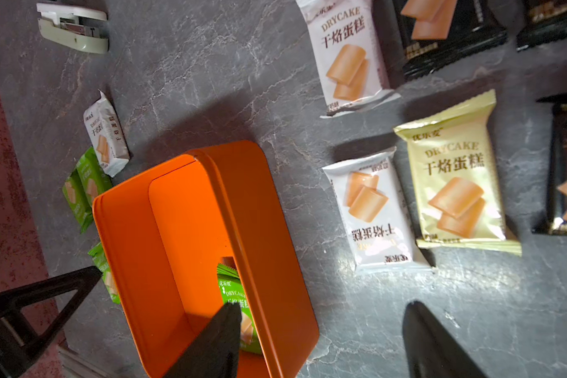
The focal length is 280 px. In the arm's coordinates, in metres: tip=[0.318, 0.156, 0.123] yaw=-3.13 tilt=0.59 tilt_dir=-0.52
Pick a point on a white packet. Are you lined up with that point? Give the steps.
White packet: at (374, 214)
Where the gripper would land: (397, 220)
Gap right in the picture ≈ -0.015 m
Gap up in the picture ≈ 0.002 m
Picture right, in the arm's axes = (cos(yaw), sin(yaw)) = (cos(-3.13), sin(-3.13)) = (-1.000, -0.012)
Picture up, in the arm's axes = (-sin(yaw), cos(yaw)) = (0.012, -1.000)
Move = gap right × picture right + gap up × picture up = -0.015 × (-1.000, -0.012) + 0.002 × (0.012, -1.000) = (0.015, -0.002) m
New position = tip + move = (0.318, 0.156) + (0.015, -0.002) = (0.333, 0.154) m
Length of the move = √(0.015² + (-0.002)²) = 0.015 m
Lined up (within 0.02 m)? 0.015 < 0.02, so yes
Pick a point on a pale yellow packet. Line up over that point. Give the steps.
Pale yellow packet: at (452, 157)
Where the gripper would land: (397, 220)
Gap right in the picture ≈ 0.029 m
Gap up in the picture ≈ 0.042 m
Picture right, in the arm's axes = (cos(yaw), sin(yaw)) = (cos(-3.13), sin(-3.13)) = (-1.000, -0.012)
Picture up, in the arm's axes = (-sin(yaw), cos(yaw)) = (0.012, -1.000)
Move = gap right × picture right + gap up × picture up = 0.029 × (-1.000, -0.012) + 0.042 × (0.012, -1.000) = (-0.028, -0.042) m
New position = tip + move = (0.318, 0.156) + (-0.028, -0.042) = (0.290, 0.114) m
Length of the move = √((-0.028)² + (-0.042)²) = 0.050 m
Lined up to begin with (within 0.02 m)? 0.050 ≥ 0.02, so no
